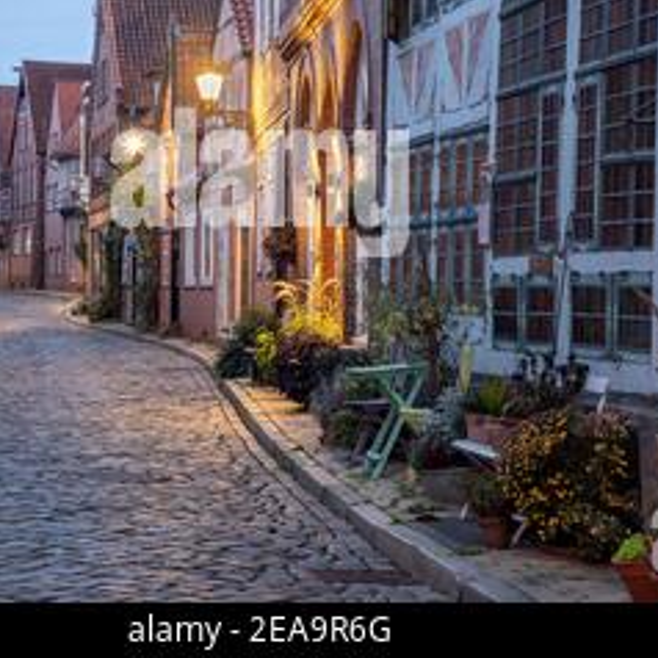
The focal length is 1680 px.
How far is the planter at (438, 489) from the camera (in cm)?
1052.3
